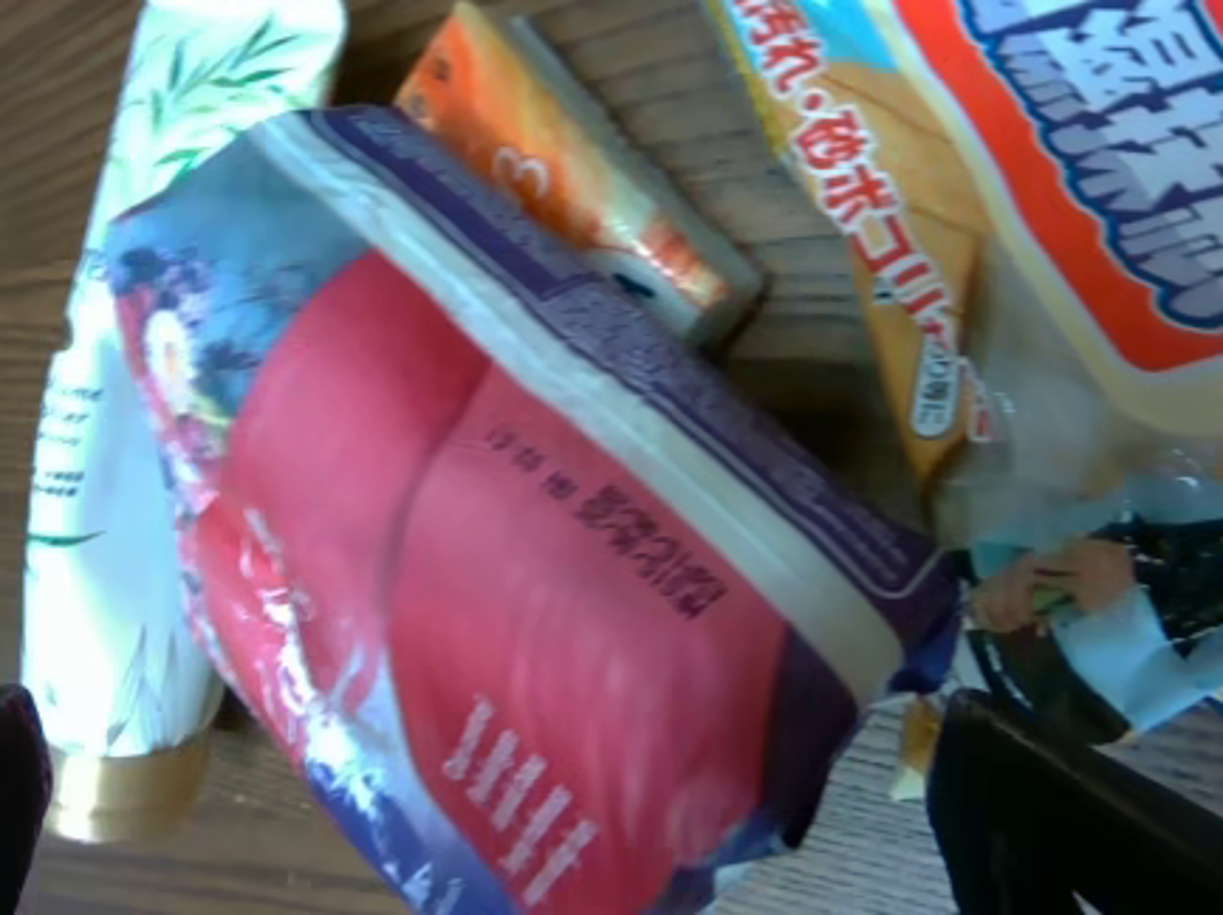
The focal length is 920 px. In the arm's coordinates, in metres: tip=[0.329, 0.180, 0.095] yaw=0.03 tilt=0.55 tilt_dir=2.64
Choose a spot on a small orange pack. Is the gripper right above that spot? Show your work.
Small orange pack: pixel (577, 168)
Spot straight below the gripper: (518, 704)
Error right in the picture ≈ -0.022 m (as if seen from straight overhead; perspective puts the point's pixel right of the landing spot)
Error up in the picture ≈ 0.065 m
Picture right, in the arm's axes = (cos(yaw), sin(yaw)) = (cos(0.03), sin(0.03)) = (1.000, 0.030)
Picture up, in the arm's axes = (-sin(yaw), cos(yaw)) = (-0.030, 1.000)
Move = error right * picture right + error up * picture up = -0.022 * (1.000, 0.030) + 0.065 * (-0.030, 1.000) = (-0.024, 0.064) m
Goal = tip + move = (0.329, 0.180) + (-0.024, 0.064) = (0.305, 0.244) m
Distance to move = sqrt((-0.024)^2 + 0.064^2) = 0.068 m
Lined up (within 0.02 m)? 0.068 >= 0.02, so no
